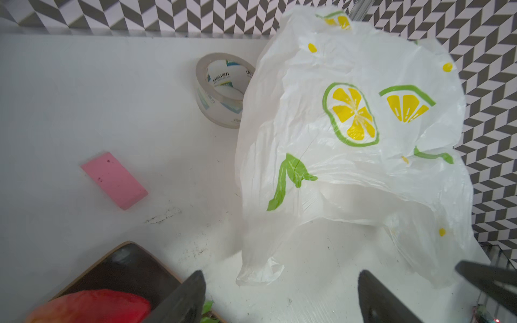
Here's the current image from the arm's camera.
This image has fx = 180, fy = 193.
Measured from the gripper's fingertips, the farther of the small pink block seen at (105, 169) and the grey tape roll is the grey tape roll.
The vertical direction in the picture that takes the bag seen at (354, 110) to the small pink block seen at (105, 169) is down.
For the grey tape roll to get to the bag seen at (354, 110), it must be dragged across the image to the right.
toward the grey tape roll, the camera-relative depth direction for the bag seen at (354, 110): farther
